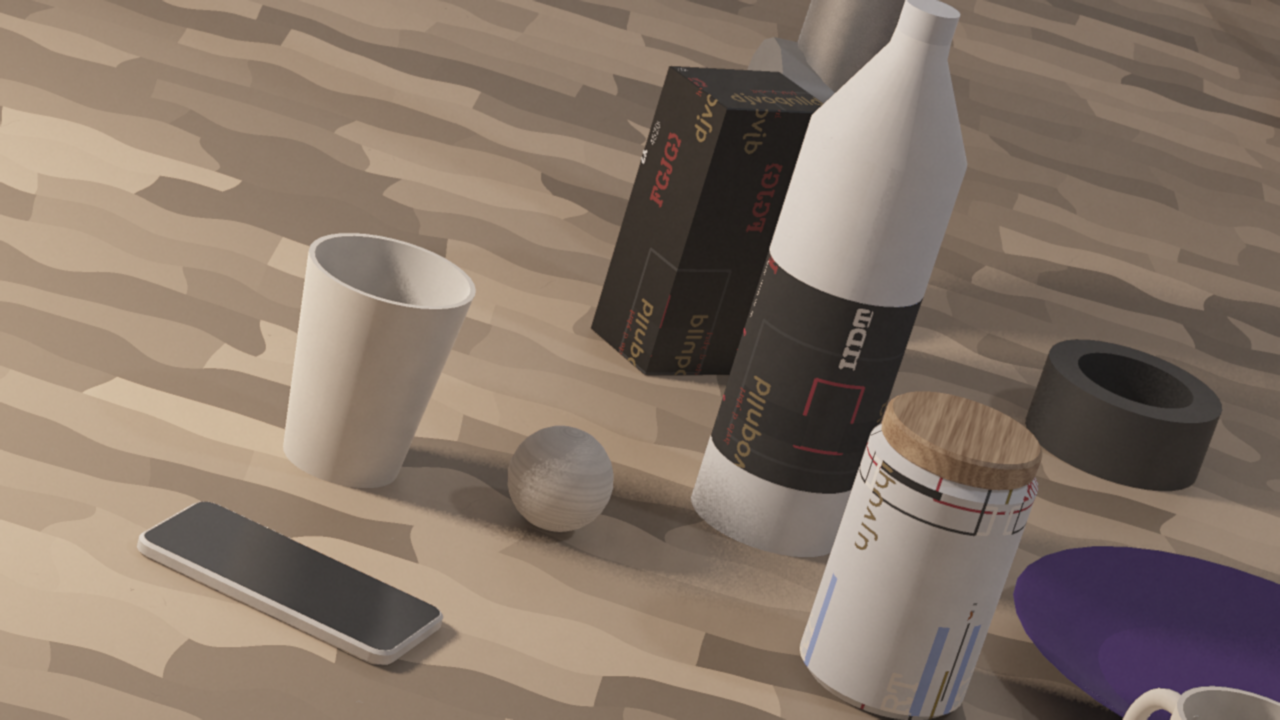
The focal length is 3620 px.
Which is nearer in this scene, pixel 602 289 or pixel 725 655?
pixel 725 655

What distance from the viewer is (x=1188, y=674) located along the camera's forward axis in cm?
199.4

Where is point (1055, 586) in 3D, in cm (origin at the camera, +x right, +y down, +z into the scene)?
(23.1, 12.6, 201.6)

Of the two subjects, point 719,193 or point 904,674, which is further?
point 719,193

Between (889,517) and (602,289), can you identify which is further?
(602,289)

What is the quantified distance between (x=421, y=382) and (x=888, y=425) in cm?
25.4

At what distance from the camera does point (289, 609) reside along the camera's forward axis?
1760 millimetres

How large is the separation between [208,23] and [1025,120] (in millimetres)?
700

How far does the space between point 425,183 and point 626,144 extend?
0.229 meters

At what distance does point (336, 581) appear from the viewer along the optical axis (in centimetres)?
180.1

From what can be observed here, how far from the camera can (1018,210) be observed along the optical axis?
8.760 feet

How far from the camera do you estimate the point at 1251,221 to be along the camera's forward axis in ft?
9.208

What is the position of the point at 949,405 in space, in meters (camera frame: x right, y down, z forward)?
(0.158, 0.023, 1.854)

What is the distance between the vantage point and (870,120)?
75.43 inches

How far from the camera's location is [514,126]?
8.290ft

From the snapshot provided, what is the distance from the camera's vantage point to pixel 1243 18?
3382mm

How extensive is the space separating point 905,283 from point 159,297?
17.35 inches
